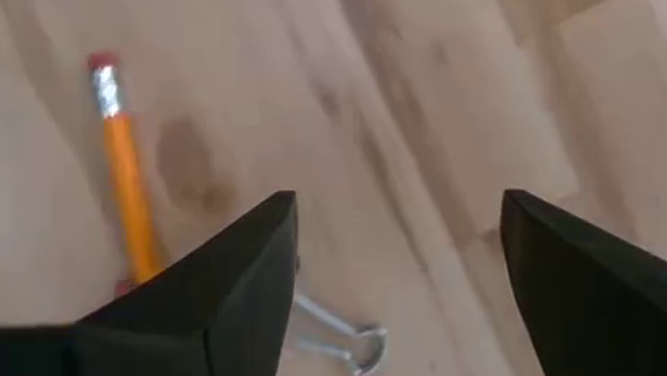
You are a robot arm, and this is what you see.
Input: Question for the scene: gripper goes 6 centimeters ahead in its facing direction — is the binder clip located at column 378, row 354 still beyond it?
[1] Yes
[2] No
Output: [2] No
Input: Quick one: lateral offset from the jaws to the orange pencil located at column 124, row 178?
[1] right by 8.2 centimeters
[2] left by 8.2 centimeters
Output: [2] left by 8.2 centimeters
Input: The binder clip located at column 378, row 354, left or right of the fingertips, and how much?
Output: Left by 0.4 centimeters
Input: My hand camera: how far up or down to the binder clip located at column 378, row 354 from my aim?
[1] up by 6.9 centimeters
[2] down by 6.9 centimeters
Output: [2] down by 6.9 centimeters
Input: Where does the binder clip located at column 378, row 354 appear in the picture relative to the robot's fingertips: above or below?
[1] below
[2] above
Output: [1] below
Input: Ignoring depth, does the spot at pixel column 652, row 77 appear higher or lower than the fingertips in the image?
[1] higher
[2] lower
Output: [1] higher
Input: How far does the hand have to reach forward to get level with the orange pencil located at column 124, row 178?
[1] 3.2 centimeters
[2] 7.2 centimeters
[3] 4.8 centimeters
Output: [3] 4.8 centimeters
